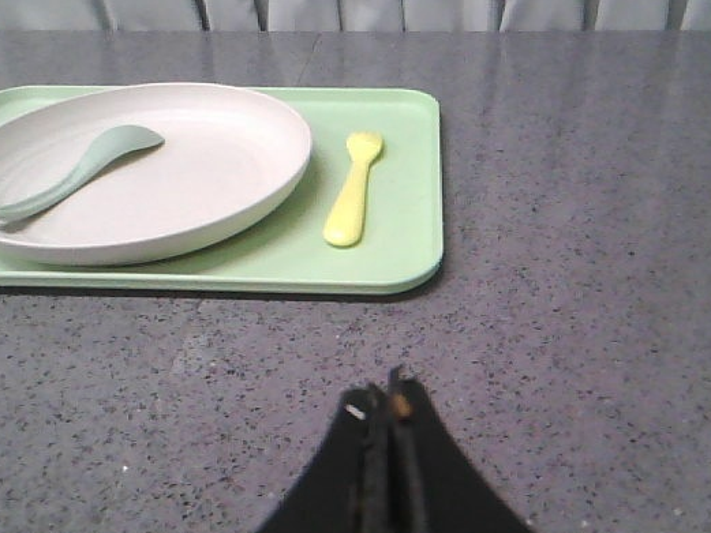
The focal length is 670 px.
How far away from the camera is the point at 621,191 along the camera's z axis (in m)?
0.44

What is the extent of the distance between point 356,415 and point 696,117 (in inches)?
20.39

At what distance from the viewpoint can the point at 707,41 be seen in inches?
26.33

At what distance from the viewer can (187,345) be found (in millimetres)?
331

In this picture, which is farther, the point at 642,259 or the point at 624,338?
the point at 642,259

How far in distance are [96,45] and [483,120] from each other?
0.43m

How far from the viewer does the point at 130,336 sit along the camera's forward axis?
1.111 ft

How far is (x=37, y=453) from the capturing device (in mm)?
282

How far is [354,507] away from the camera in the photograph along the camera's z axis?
77 millimetres

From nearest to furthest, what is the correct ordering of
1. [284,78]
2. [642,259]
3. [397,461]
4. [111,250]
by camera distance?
[397,461] < [111,250] < [642,259] < [284,78]

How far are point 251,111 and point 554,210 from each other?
0.24 m

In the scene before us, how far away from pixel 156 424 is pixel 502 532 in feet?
0.81

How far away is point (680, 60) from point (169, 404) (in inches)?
22.36

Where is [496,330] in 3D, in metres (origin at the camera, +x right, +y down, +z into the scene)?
(0.069, 0.032, 0.331)

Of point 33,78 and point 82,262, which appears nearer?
point 82,262

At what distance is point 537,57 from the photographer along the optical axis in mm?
647

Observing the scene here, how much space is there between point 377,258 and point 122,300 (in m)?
0.14

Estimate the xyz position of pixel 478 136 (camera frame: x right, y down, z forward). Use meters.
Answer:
(0.094, -0.099, 0.511)

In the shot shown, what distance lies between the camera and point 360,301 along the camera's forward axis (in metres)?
0.35

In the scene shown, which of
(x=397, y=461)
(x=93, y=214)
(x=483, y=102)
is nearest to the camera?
(x=397, y=461)

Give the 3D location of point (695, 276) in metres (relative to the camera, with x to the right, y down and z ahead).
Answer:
(0.183, 0.005, 0.361)

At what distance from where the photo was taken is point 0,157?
0.46m

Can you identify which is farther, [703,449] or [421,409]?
[703,449]
